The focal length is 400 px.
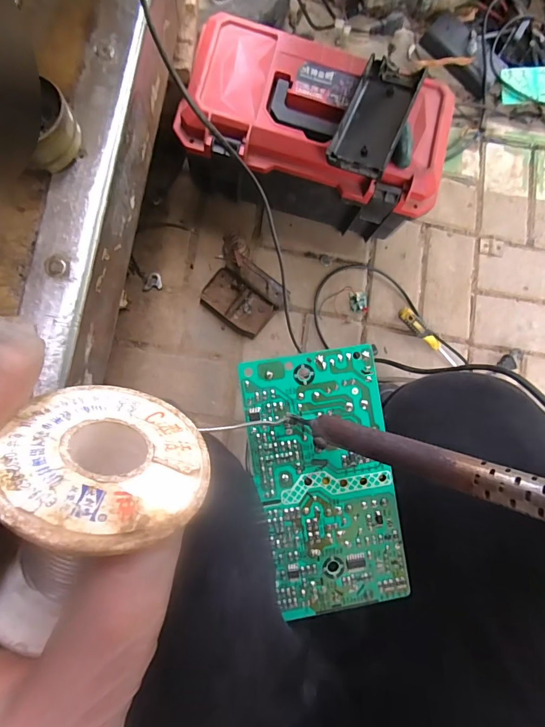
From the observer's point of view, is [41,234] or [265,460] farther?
[41,234]

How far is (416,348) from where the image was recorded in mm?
677

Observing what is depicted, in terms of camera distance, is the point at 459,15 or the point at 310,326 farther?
the point at 459,15

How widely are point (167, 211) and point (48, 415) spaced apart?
0.62 metres

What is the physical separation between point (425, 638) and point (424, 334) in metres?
0.49

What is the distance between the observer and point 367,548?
0.19m

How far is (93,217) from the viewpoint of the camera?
1.110 feet

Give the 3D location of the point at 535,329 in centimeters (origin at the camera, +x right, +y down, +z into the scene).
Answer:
(46.7, -6.1, 71.0)

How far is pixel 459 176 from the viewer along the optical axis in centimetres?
73.3

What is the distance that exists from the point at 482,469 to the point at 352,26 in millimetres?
889

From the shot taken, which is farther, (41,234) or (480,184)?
(480,184)

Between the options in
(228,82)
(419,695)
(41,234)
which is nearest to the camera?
(419,695)

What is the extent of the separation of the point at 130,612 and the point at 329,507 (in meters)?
0.12

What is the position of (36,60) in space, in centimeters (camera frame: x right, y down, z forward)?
(-19.7, -25.3, 33.4)

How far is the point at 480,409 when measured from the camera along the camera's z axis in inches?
7.85

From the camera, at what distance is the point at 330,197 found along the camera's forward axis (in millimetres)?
591

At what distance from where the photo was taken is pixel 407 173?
52.4 centimetres

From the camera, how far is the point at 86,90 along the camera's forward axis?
0.34 metres

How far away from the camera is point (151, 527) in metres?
0.09

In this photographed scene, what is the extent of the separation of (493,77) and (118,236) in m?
0.77

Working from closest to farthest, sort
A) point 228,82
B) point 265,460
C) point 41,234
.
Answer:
point 265,460 < point 41,234 < point 228,82

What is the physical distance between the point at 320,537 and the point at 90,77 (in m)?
0.41

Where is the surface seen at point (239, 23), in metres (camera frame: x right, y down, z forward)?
(-0.043, -0.439, 0.517)
